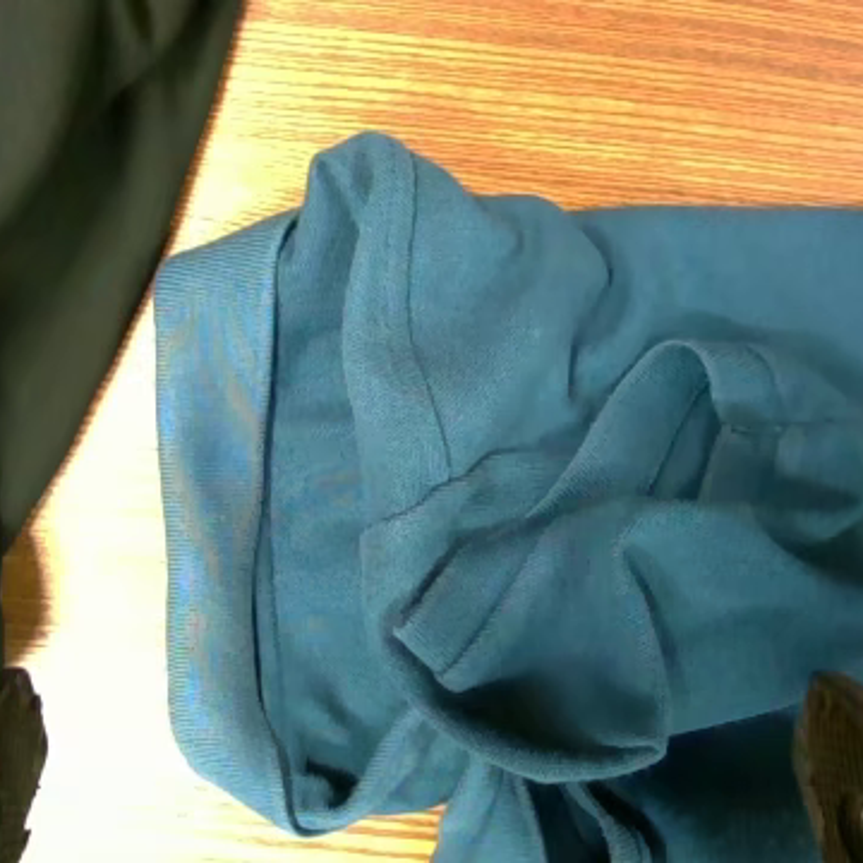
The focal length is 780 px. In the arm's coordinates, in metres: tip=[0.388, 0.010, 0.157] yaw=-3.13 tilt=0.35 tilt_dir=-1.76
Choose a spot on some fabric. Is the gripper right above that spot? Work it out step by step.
Fabric: at (619, 466)
Where the gripper would land: (389, 498)
Error right in the picture ≈ 0.070 m
Error up in the picture ≈ 0.008 m
Picture right, in the arm's axes = (cos(yaw), sin(yaw)) = (cos(-3.13), sin(-3.13)) = (-1.000, -0.012)
Picture up, in the arm's axes = (-sin(yaw), cos(yaw)) = (0.012, -1.000)
Move = error right × picture right + error up × picture up = 0.070 × (-1.000, -0.012) + 0.008 × (0.012, -1.000) = (-0.070, -0.009) m
Goal = tip + move = (0.388, 0.010) + (-0.070, -0.009) = (0.318, 0.001) m
Distance to move = √((-0.070)² + (-0.009)²) = 0.071 m
Lined up (within 0.02 m)? 0.071 ≥ 0.02, so no
